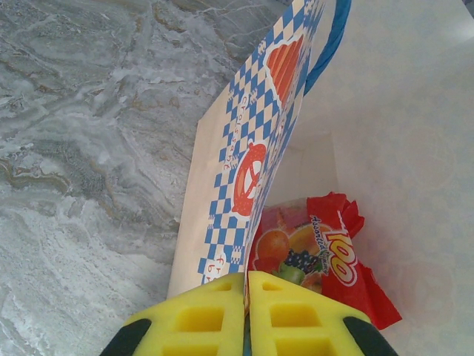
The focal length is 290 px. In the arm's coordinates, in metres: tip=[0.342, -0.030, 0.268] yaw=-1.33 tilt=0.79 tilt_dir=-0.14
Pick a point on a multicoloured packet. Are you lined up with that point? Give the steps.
Multicoloured packet: pixel (301, 245)
Spot straight below the gripper: (165, 267)
Error right in the image ≈ 0.115 m
Error up in the image ≈ 0.022 m
Image right, in the arm's axes = (cos(yaw), sin(yaw)) = (cos(-1.33), sin(-1.33)) = (0.238, -0.971)
Image up, in the arm's axes = (-sin(yaw), cos(yaw)) = (0.971, 0.238)
Move = error right × image right + error up × image up = 0.115 × (0.238, -0.971) + 0.022 × (0.971, 0.238) = (0.049, -0.106) m
Target = tip + move = (0.342, -0.030) + (0.049, -0.106) = (0.391, -0.136) m
Distance to move = √(0.049² + (-0.106)²) = 0.117 m
Lined up (within 0.02 m)? 0.117 ≥ 0.02, so no
